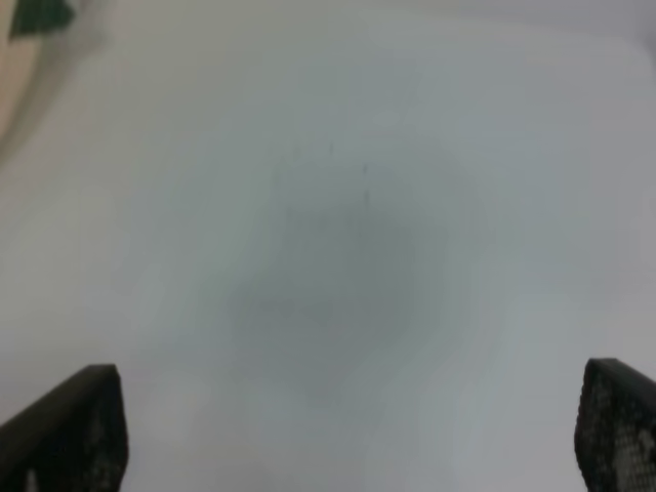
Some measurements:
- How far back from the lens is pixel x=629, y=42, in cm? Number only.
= 38.4
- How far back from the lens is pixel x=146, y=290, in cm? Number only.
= 31.6
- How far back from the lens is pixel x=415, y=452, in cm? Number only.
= 30.6
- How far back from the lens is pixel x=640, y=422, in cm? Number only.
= 10.0
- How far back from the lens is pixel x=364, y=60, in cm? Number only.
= 36.3
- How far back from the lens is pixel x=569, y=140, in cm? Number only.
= 36.2
